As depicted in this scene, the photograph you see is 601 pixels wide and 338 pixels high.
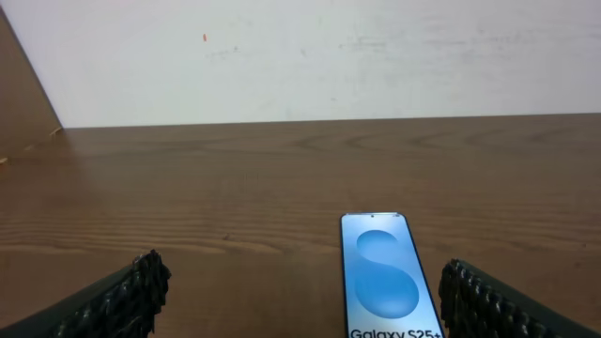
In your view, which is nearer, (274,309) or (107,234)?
(274,309)

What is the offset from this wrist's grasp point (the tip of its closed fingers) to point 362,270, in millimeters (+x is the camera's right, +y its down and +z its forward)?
(57, 61, 190)

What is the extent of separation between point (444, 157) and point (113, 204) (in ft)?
1.581

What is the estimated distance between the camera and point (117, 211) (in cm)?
39.3

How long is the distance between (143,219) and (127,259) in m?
0.066

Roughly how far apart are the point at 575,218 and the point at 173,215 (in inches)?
18.55

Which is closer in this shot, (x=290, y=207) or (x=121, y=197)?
(x=290, y=207)

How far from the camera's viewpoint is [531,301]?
0.069 metres

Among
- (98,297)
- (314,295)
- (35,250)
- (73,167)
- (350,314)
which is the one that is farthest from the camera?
(73,167)

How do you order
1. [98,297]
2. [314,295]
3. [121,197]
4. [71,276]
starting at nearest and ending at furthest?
1. [98,297]
2. [314,295]
3. [71,276]
4. [121,197]

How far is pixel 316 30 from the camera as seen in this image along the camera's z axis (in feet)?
1.724

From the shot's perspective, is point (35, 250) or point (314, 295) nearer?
point (314, 295)

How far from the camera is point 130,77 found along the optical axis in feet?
1.910

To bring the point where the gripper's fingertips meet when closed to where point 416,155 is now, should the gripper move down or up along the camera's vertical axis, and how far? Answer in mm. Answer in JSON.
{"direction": "up", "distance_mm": 56}

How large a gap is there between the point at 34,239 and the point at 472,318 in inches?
17.95

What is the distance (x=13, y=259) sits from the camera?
33.1 cm

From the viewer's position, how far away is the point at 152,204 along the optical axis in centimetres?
40.3

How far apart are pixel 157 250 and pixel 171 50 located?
38.6cm

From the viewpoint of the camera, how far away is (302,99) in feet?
1.937

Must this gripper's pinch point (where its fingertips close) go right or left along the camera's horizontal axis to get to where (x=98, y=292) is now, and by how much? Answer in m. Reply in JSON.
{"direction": "left", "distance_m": 0.048}

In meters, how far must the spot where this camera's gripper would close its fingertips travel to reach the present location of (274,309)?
0.193

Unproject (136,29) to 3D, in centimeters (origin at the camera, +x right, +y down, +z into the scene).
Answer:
(-29.6, -24.9, 53.8)

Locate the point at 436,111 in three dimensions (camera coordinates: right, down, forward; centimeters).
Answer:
(26.0, -11.3, 59.2)

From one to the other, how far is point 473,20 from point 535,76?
0.166 meters

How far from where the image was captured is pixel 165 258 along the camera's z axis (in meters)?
0.321

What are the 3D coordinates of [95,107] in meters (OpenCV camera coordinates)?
(-0.424, -0.127, 0.617)

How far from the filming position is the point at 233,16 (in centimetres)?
52.0
